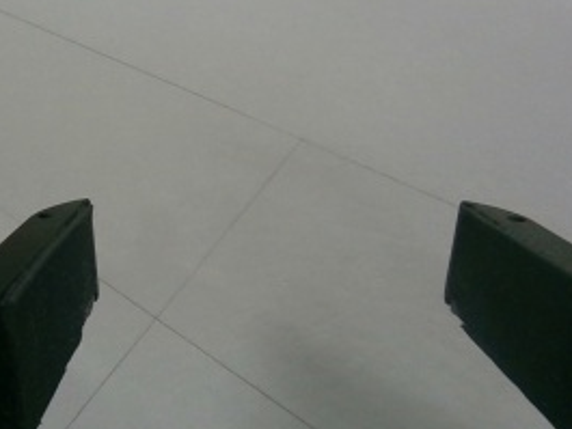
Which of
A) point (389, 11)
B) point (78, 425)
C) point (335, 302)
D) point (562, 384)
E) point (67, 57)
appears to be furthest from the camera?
point (389, 11)

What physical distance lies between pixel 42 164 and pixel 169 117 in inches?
2.29

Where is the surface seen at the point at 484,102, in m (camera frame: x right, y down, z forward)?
(0.084, -0.048, 0.210)

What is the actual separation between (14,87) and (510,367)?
0.231 m

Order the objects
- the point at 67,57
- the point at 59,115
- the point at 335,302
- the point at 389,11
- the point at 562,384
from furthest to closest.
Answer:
the point at 389,11 > the point at 67,57 > the point at 59,115 > the point at 335,302 > the point at 562,384

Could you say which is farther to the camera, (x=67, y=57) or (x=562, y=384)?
(x=67, y=57)

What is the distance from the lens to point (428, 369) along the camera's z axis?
0.472ft

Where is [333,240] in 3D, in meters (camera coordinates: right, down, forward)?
(0.016, 0.009, 0.169)

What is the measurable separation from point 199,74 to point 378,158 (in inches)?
3.71

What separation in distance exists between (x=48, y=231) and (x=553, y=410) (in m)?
0.088

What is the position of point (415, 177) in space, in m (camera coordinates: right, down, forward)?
(0.049, -0.014, 0.186)

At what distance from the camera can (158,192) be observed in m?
0.180

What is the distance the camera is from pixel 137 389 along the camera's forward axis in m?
0.138

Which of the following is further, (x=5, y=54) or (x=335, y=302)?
(x=5, y=54)

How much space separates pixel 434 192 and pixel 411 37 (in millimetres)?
96

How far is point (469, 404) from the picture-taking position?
0.455 ft

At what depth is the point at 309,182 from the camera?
184 mm

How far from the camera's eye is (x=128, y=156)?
0.191 metres

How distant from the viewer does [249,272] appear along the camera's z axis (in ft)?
0.529

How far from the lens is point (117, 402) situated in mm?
136

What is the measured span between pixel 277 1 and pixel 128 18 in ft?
0.270

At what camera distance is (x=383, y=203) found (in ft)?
0.586

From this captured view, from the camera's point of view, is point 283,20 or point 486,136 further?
point 283,20
